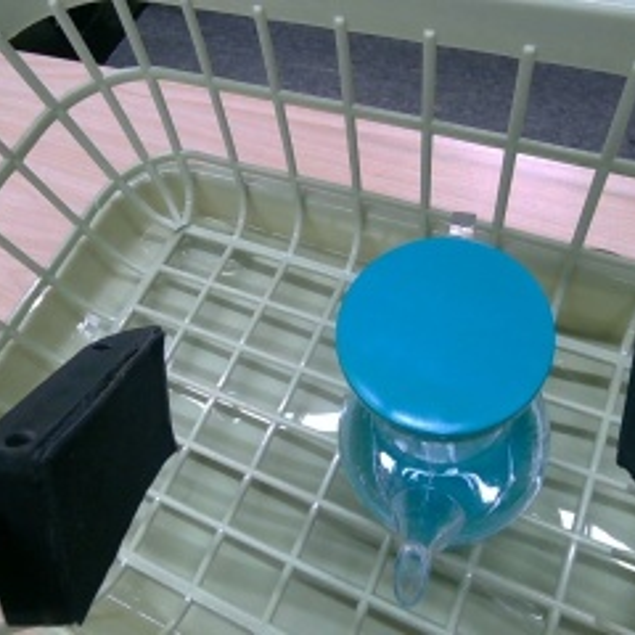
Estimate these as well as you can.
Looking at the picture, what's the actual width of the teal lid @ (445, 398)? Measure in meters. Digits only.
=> 0.042
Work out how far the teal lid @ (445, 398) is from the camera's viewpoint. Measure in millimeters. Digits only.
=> 108
